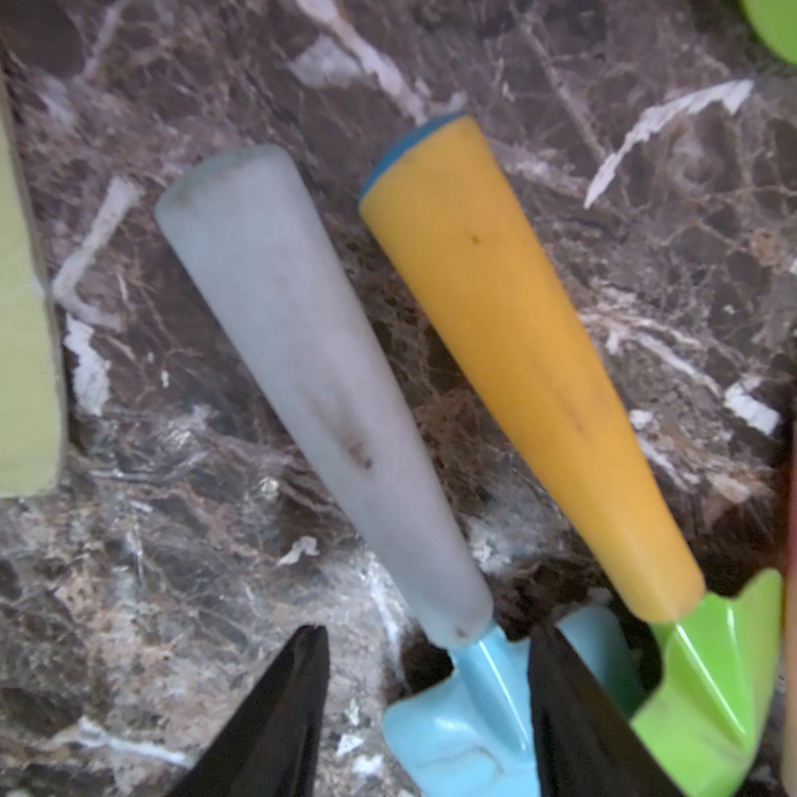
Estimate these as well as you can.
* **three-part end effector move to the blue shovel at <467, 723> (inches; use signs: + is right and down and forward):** (+0.4, +1.2, +0.1)
